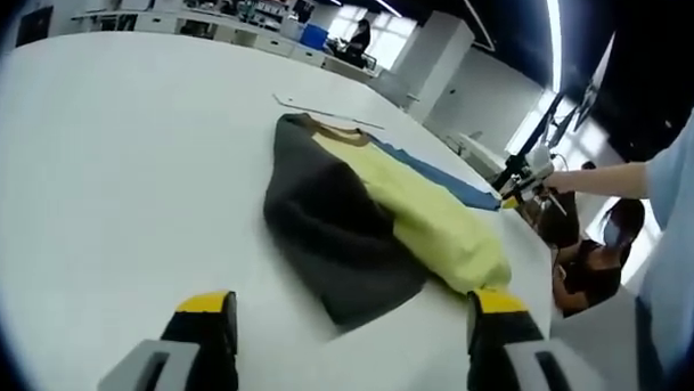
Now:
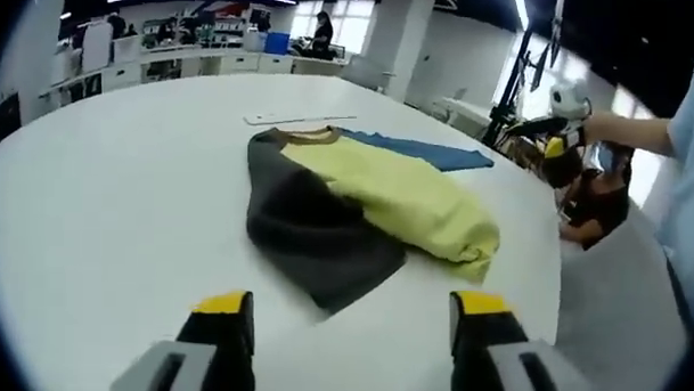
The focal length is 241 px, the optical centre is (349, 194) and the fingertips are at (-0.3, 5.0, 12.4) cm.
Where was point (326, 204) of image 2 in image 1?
[358, 207]
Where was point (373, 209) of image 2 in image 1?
[404, 225]
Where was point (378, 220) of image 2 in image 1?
[407, 239]
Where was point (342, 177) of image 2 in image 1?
[377, 183]
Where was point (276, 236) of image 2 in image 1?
[298, 229]
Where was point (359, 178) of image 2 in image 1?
[393, 189]
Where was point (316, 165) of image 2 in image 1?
[352, 163]
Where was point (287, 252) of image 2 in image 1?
[305, 250]
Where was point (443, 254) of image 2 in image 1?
[461, 289]
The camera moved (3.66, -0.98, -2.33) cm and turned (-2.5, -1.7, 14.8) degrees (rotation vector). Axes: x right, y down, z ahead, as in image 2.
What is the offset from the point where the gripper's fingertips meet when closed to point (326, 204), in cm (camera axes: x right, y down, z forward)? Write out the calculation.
In image 1: (358, 207)
Lens distortion: small
Without the rotation = (358, 207) rotated by (2.5, 1.7, -14.8) degrees = (367, 193)
Shift in x = 367 - 326 = 41 px
Pixels from centre = 367 - 349 = 18 px
Depth = (focal length * move right - pixels from centre * move ahead) / shift = (241 * 3.66 - 18 * (-2.33)) / 41 = (882.06 - (-41.94)) / 41 = 924 / 41 = 22.5 cm
Right of the camera = (x - centre x) * depth / focal length = (326 - 349) * 22.5 / 241 = -2.1 cm
Down from the camera = (y - centre y) * depth / focal length = (204 - 194) * 22.5 / 241 = 0.9 cm
From the fingertips = (right, down, depth) - fingertips = (-2.1, 0.9, 22.5) - (-0.3, 5.0, 12.4) = (-1.8, -4.1, 10.1) cm
Would the fingertips close on that exact spot? no
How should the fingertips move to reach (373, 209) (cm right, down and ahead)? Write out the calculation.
In image 1: (404, 225)
Lens distortion: small
Without the rotation = (404, 225) rotated by (2.5, 1.7, -14.8) degrees = (416, 199)
Shift in x = 416 - 373 = 43 px
Pixels from centre = 416 - 349 = 67 px
Depth = (focal length * move right - pixels from centre * move ahead) / shift = (241 * 3.66 - 67 * (-2.33)) / 43 = (882.06 - (-156.11)) / 43 = 1038.17 / 43 = 24.1 cm
Right of the camera = (x - centre x) * depth / focal length = (373 - 349) * 24.1 / 241 = 2.4 cm
Down from the camera = (y - centre y) * depth / focal length = (209 - 194) * 24.1 / 241 = 1.5 cm
From the fingertips = (right, down, depth) - fingertips = (2.4, 1.5, 24.1) - (-0.3, 5.0, 12.4) = (2.7, -3.5, 11.7) cm
Would the fingertips close on that exact spot? no
